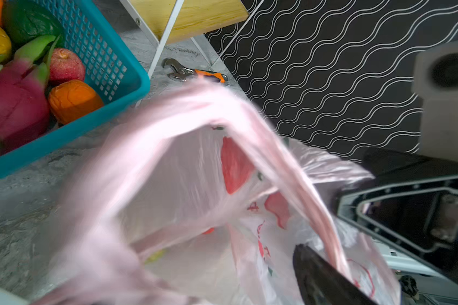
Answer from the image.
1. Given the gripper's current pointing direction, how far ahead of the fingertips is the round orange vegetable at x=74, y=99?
19.2 centimetres.
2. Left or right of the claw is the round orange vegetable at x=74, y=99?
Left.
